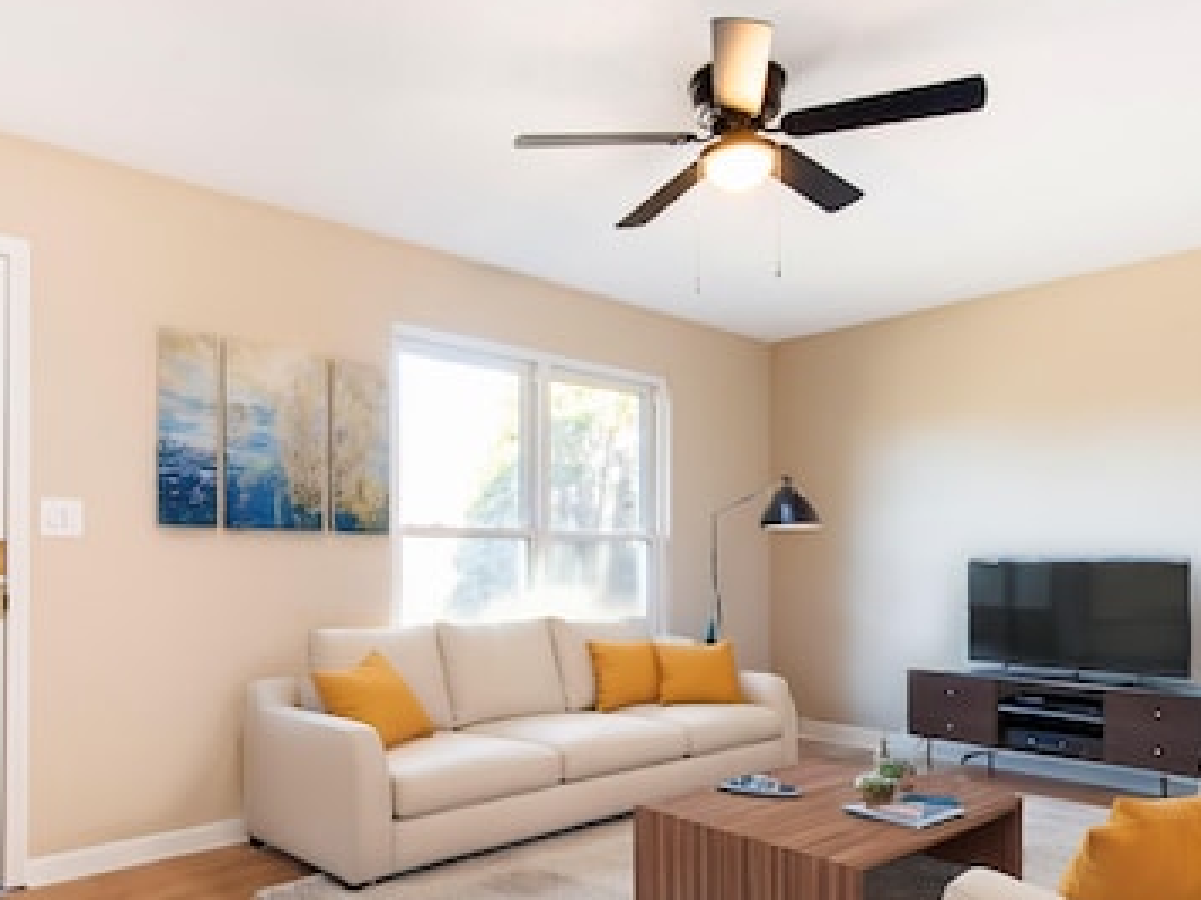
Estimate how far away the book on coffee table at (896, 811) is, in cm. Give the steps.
Endpoints: (844, 811), (965, 811)
Real size ≈ 37.2 cm
Apparent size = 965 - 844 = 121 px
Focal length ≈ 920 px
Distance = focal length · real size / apparent size = 920 · 37.2 / 121 = 282.8 cm
